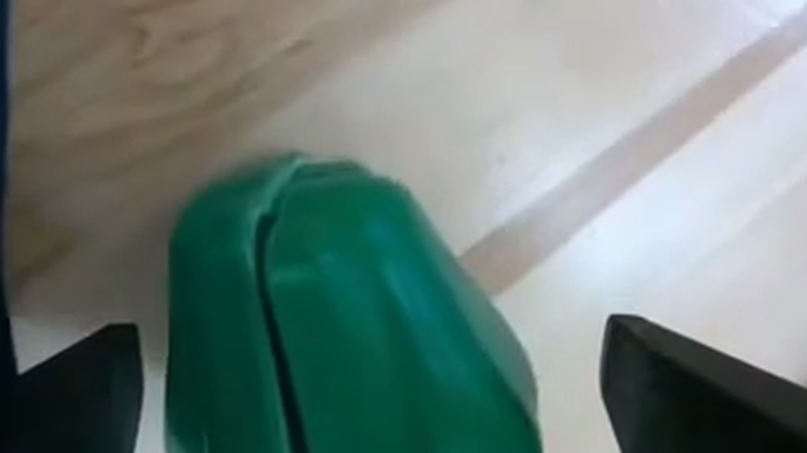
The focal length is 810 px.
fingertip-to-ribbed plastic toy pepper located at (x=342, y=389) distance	2.4 centimetres.
